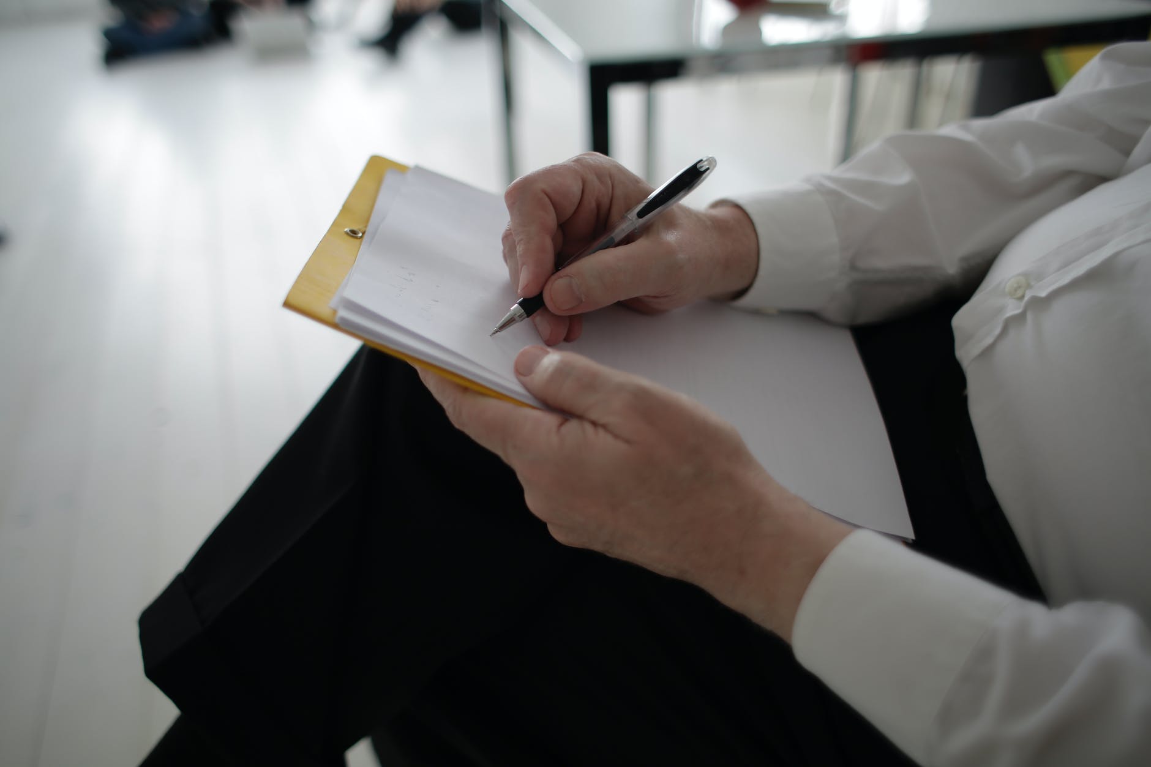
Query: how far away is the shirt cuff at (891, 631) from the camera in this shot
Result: Around 41 cm.
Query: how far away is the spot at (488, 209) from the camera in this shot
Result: Around 61 cm.
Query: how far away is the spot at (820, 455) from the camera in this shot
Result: Around 52 cm.
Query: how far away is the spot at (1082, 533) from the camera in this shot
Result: Around 46 cm.
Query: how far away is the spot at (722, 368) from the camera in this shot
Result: Around 56 cm.
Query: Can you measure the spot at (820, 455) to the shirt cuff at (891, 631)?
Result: Around 13 cm.
